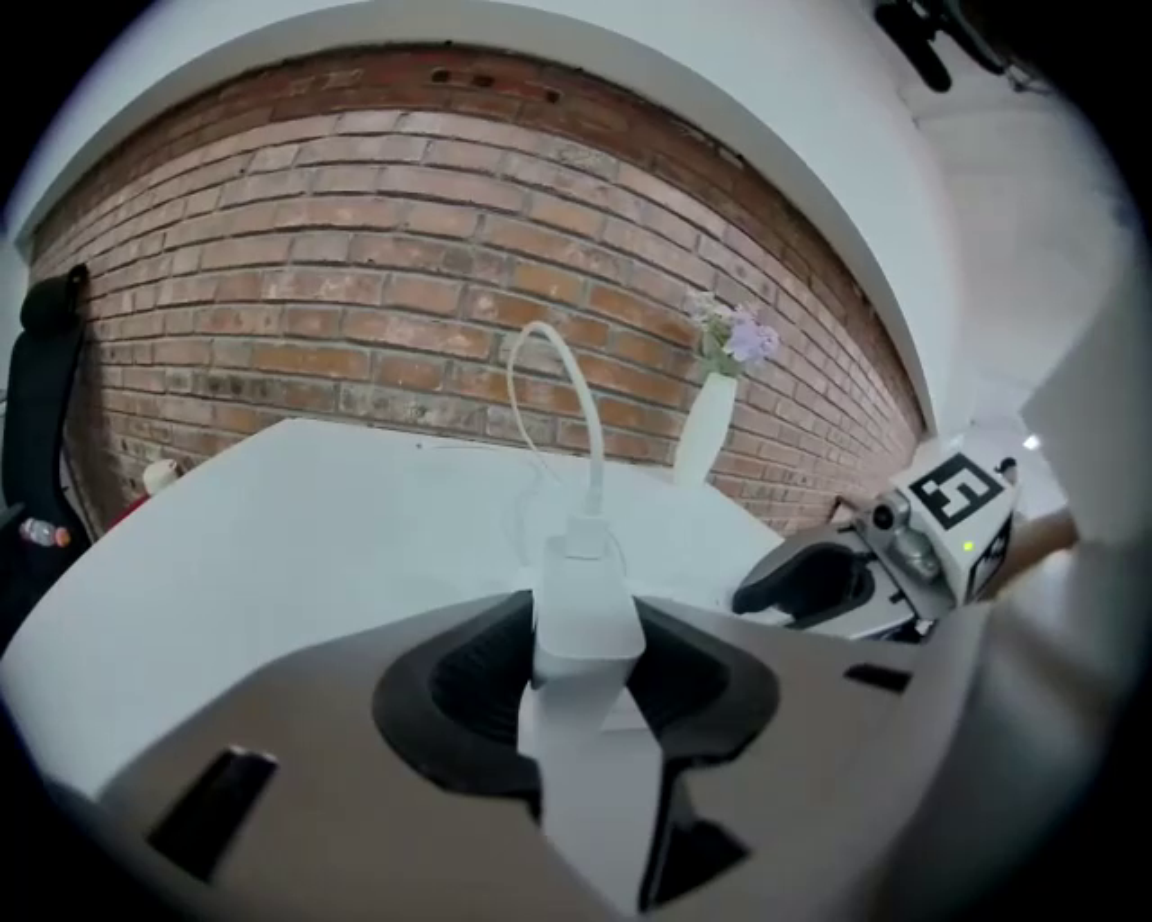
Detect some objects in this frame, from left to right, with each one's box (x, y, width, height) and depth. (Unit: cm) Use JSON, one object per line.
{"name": "white flower vase", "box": [673, 373, 65, 111], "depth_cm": 45.2}
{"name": "purple flower", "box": [724, 308, 55, 56], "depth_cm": 35.2}

